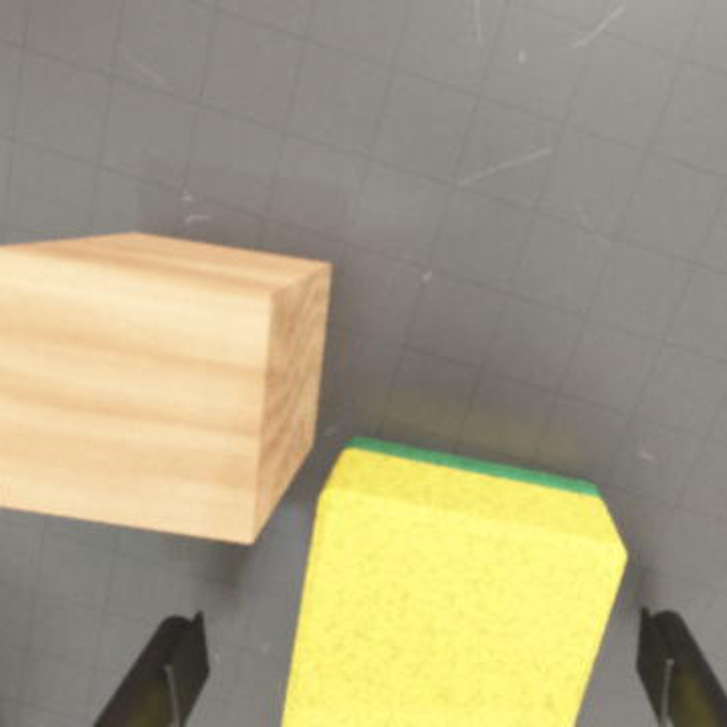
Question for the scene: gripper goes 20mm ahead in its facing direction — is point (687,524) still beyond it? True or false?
False.
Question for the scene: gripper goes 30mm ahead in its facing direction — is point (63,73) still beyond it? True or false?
False.
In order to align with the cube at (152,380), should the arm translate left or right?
My answer: left.
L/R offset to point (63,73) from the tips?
Looks like 0.067m to the left.
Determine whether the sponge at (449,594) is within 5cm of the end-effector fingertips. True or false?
True.
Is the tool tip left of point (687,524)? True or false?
True.
